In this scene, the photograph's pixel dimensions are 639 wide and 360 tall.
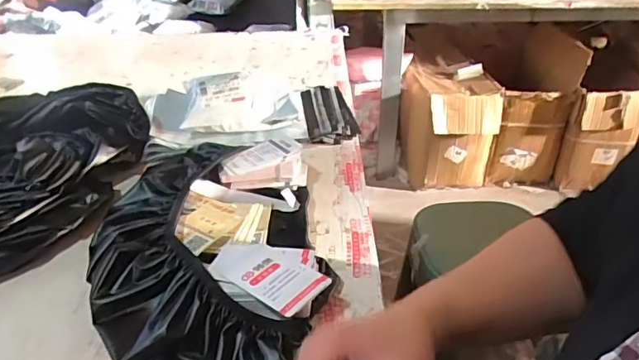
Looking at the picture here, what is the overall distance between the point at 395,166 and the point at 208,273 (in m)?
1.82

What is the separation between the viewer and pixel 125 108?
0.78 metres

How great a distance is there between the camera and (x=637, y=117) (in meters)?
1.90

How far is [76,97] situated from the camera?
76.6 cm

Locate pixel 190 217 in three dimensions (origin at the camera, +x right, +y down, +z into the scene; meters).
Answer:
(-0.159, 0.046, 0.629)

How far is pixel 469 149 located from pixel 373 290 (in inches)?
62.38

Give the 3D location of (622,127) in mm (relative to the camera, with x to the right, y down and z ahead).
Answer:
(1202, -206, 1914)

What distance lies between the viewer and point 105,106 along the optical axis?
2.525 ft

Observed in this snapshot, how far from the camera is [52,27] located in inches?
58.24

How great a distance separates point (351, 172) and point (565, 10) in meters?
1.45

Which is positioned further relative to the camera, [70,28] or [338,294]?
[70,28]

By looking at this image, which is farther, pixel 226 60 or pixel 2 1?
pixel 2 1

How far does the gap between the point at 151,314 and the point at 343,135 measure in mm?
443

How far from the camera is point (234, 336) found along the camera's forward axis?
480 millimetres

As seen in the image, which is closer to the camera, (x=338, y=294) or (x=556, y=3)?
(x=338, y=294)

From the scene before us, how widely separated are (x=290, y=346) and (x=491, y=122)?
1.68 m

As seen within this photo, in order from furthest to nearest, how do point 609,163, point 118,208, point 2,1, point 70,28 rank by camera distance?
point 609,163
point 2,1
point 70,28
point 118,208

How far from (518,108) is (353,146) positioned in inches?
52.91

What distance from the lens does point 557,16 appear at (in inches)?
72.97

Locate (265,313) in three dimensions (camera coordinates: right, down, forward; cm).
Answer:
(-5.3, 13.0, 49.3)

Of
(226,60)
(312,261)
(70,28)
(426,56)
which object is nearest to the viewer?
(312,261)

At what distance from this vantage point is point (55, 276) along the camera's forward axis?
0.59 meters

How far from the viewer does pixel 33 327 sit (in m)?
0.53
